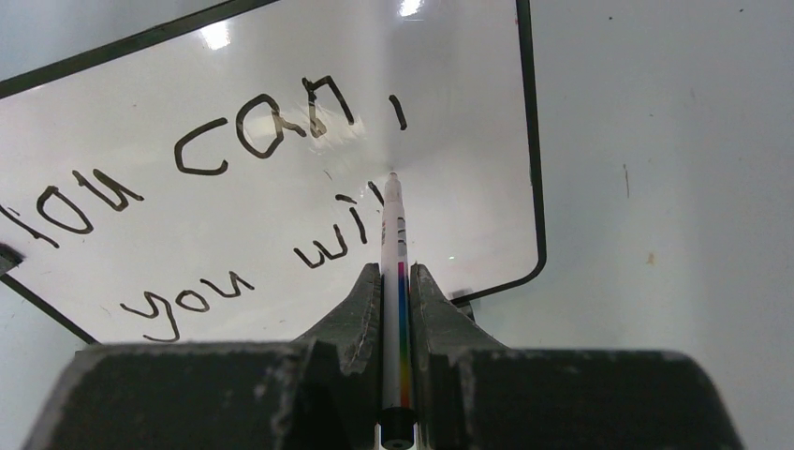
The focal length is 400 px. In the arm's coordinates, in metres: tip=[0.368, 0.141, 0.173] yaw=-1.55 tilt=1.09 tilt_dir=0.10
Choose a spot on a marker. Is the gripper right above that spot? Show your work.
Marker: pixel (398, 416)
Where the gripper would land: (398, 272)
Gap right in the image ≈ 0.009 m
Gap up in the image ≈ -0.036 m
Image right, in the arm's axes = (cos(yaw), sin(yaw)) = (cos(-1.55), sin(-1.55)) = (0.021, -1.000)
Image up, in the arm's axes = (-sin(yaw), cos(yaw)) = (1.000, 0.021)
Move = gap right × image right + gap up × image up = 0.009 × (0.021, -1.000) + (-0.036) × (1.000, 0.021) = (-0.036, -0.010) m
Target = tip + move = (0.368, 0.141) + (-0.036, -0.010) = (0.332, 0.131) m
Length of the move = √((-0.036)² + (-0.010)²) = 0.037 m
Lined up (within 0.02 m)? 0.037 ≥ 0.02, so no
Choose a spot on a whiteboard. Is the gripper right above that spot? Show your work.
Whiteboard: pixel (205, 144)
Where the gripper would land: (398, 272)
Gap right in the image ≈ -0.093 m
Gap up in the image ≈ 0.061 m
Image right, in the arm's axes = (cos(yaw), sin(yaw)) = (cos(-1.55), sin(-1.55)) = (0.021, -1.000)
Image up, in the arm's axes = (-sin(yaw), cos(yaw)) = (1.000, 0.021)
Move = gap right × image right + gap up × image up = -0.093 × (0.021, -1.000) + 0.061 × (1.000, 0.021) = (0.059, 0.094) m
Target = tip + move = (0.368, 0.141) + (0.059, 0.094) = (0.427, 0.235) m
Length of the move = √(0.059² + 0.094²) = 0.111 m
Lined up (within 0.02 m)? 0.111 ≥ 0.02, so no
